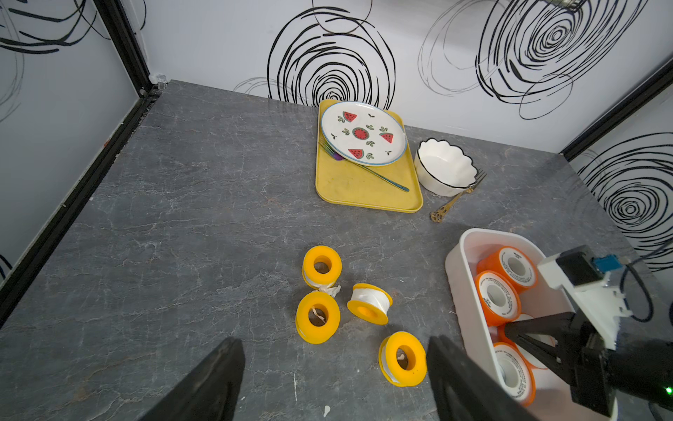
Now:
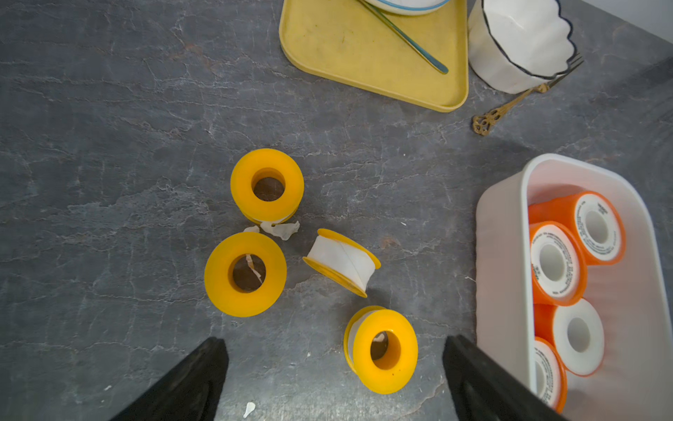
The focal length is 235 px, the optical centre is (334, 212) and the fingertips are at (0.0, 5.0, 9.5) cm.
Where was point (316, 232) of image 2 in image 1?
[350, 290]
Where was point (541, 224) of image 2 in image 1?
[484, 272]
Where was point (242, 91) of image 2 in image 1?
[299, 217]
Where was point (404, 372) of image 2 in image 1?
[420, 371]
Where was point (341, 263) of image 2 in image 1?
[371, 299]
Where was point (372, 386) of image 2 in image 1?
[402, 381]
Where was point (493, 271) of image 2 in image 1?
[462, 304]
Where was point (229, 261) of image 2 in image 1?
[308, 308]
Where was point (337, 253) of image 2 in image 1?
[368, 294]
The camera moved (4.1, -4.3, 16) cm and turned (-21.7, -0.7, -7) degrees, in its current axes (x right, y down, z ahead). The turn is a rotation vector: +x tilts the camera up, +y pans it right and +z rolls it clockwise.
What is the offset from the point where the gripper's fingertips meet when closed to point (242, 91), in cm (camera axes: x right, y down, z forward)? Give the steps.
Match in image 1: (299, 217)
Lens distortion: small
With the camera's turn undone = (299, 217) rotated by (21.7, 0.7, 7) degrees = (305, 120)
Shift in x = 305 - 242 = 63 px
Pixels from centre = 305 - 334 = -29 px
Depth = (focal length * move right - pixels from centre * move ahead) / shift = (235 * 4.1 - (-29) * 16) / 63 = (963.5 - (-464)) / 63 = 1427.5 / 63 = 22.7 cm
Right of the camera ~ -8.8 cm
Down from the camera ~ -10.9 cm
Offset = (right, down, depth) - fingertips = (-8.8, -10.9, 22.7) - (0.0, 5.0, 9.5) = (-8.8, -15.9, 13.2) cm
Between the fingers? no
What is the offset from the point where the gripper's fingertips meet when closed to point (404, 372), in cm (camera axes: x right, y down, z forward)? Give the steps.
Match in image 1: (420, 371)
Lens distortion: small
With the camera's turn undone = (420, 371) rotated by (21.7, 0.7, 7) degrees = (397, 272)
Shift in y = 272 - 372 = -100 px
Pixels from centre = 272 - 212 = 60 px
Depth = (focal length * move down - pixels from centre * move ahead) / shift = (235 * (-4.3) - 60 * 16) / (-100) = (-1010.5 - 960) / (-100) = -1970.5 / (-100) = 19.7 cm
Right of the camera ~ 5.9 cm
Down from the camera ~ 12.5 cm
Offset = (right, down, depth) - fingertips = (5.9, 12.5, 19.7) - (0.0, 5.0, 9.5) = (5.9, 7.5, 10.2) cm
Between the fingers? no
